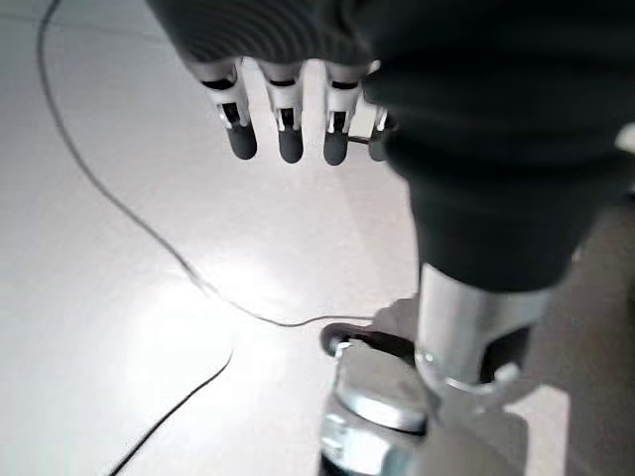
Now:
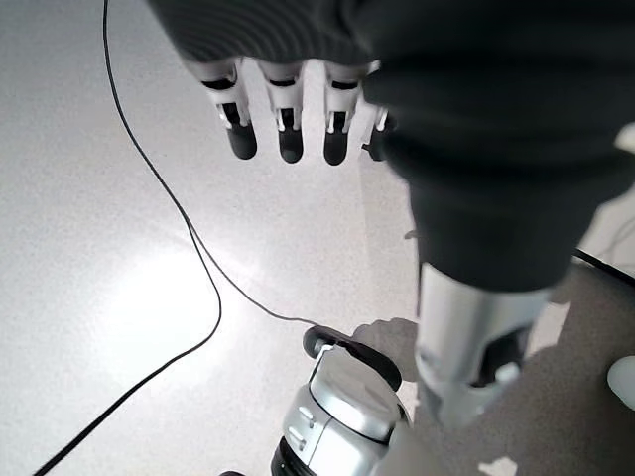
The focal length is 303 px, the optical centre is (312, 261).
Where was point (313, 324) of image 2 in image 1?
[324, 324]
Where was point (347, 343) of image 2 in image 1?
[363, 335]
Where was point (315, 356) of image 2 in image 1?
[332, 355]
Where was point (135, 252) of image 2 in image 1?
[134, 297]
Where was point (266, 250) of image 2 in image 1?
[260, 263]
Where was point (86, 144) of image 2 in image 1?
[62, 204]
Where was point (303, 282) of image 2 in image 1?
[304, 285]
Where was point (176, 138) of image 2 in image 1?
[145, 175]
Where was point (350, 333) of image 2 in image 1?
[363, 323]
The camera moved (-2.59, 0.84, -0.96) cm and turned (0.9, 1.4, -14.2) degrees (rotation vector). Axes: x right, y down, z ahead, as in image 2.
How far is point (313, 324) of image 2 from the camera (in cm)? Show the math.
In image 1: (324, 324)
Lens distortion: small
With the camera's turn undone = (324, 324) rotated by (-0.9, -1.4, 14.2) degrees = (300, 329)
Shift in x = 300 - 313 = -13 px
Pixels from centre = 300 - 312 = -12 px
Depth = (focal length * move right - pixels from centre * move ahead) / shift = (303 * (-2.59) - (-12) * (-0.96)) / (-13) = (-784.77 - 11.52) / (-13) = -796.29 / (-13) = 61.3 cm
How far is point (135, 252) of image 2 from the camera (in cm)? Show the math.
In image 1: (134, 297)
Lens distortion: small
With the camera's turn undone = (134, 297) rotated by (-0.9, -1.4, 14.2) degrees = (120, 256)
Shift in x = 120 - 135 = -15 px
Pixels from centre = 120 - 312 = -192 px
Depth = (focal length * move right - pixels from centre * move ahead) / shift = (303 * (-2.59) - (-192) * (-0.96)) / (-15) = (-784.77 - 184.32) / (-15) = -969.09 / (-15) = 64.6 cm
